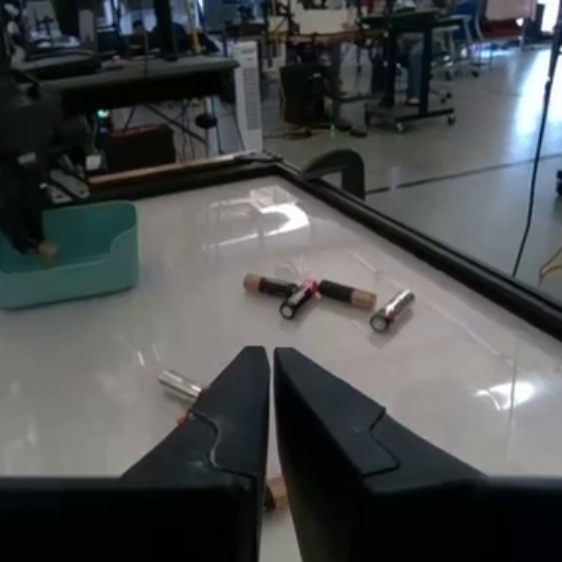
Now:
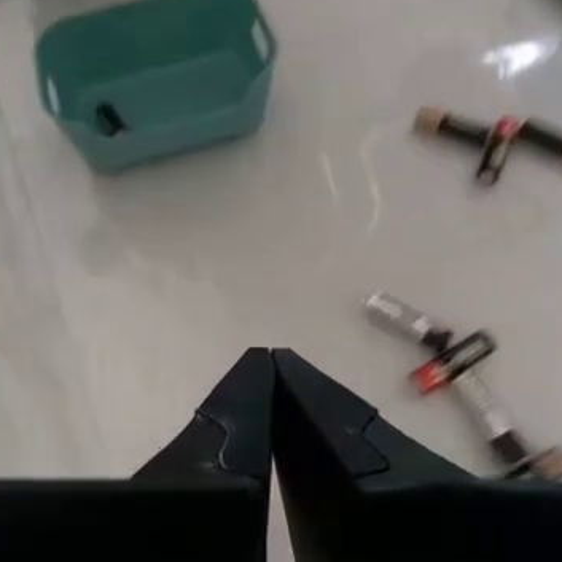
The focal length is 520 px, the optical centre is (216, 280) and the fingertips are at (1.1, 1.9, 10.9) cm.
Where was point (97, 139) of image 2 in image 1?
[2, 275]
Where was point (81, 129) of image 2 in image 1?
out of view
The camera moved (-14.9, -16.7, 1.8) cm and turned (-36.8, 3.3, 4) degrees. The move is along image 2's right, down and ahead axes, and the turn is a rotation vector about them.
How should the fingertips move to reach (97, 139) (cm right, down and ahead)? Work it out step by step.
Match in image 1: (2, 275)
Lens distortion: small
Corrected for the turn = (2, 275) rotated by (36.8, -3.3, -4) degrees = (-108, -100)
Shift in y = -100 - 139 = -239 px
Pixels from centre = -100 - 280 = -380 px
Depth = (focal length * move down - pixels from centre * move ahead) / shift = (520 * (-16.7) - (-380) * 1.8) / (-239) = (-8684 - (-684)) / (-239) = -8000 / (-239) = 33.5 cm
Right of the camera = (x - centre x) * depth / focal length = (97 - 216) * 33.5 / 520 = -7.7 cm
Down from the camera = (y - centre y) * depth / focal length = (139 - 280) * 33.5 / 520 = -9.1 cm
Offset = (right, down, depth) - fingertips = (-7.7, -9.1, 33.5) - (1.1, 1.9, 10.9) = (-8.8, -11.0, 22.6) cm
Between the fingers? no
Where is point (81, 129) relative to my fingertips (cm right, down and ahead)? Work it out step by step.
Match in image 1: out of view, so can't triangulate
Depth by eye ≈ 32.2 cm
Right of the camera = (x - centre x) * depth / focal length = (81 - 216) * 32.2 / 520 = -8.4 cm
Down from the camera = (y - centre y) * depth / focal length = (129 - 280) * 32.2 / 520 = -9.4 cm
Offset = (right, down, depth) - fingertips = (-8.4, -9.4, 32.2) - (1.1, 1.9, 10.9) = (-9.5, -11.3, 21.3) cm
Between the fingers? no
